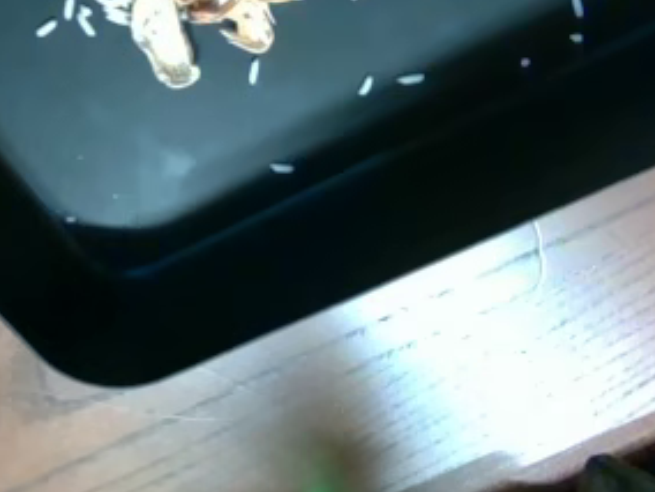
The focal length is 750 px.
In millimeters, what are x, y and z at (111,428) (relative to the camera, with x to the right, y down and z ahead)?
(-82, 69, 275)

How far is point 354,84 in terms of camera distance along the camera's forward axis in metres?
0.206

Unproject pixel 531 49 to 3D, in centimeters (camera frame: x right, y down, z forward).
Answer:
(5.2, -5.1, 20.8)

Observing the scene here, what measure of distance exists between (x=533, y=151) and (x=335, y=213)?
2.10 inches

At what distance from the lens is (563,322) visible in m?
0.272

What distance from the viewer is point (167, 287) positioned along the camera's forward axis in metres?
0.225

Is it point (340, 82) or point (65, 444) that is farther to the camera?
point (65, 444)

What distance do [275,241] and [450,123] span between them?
0.191 feet

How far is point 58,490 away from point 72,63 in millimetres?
186

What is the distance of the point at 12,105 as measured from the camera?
0.192 metres

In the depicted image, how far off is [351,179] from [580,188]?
0.200 ft

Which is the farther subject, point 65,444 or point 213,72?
point 65,444

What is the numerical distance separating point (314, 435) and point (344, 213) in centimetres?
11.2

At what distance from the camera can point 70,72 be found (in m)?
0.190

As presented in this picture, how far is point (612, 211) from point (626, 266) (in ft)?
0.080

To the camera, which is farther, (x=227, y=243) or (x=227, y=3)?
(x=227, y=243)

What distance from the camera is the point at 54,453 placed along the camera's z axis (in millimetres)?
279

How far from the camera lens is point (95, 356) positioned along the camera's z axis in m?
0.206

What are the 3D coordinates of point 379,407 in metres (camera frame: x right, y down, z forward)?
(0.018, 0.060, 0.286)

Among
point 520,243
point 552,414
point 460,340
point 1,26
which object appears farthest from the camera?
point 552,414

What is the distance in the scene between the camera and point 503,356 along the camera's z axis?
278mm

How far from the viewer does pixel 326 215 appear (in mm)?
216

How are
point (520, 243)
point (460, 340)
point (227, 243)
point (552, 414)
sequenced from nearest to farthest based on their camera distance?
point (227, 243)
point (520, 243)
point (460, 340)
point (552, 414)
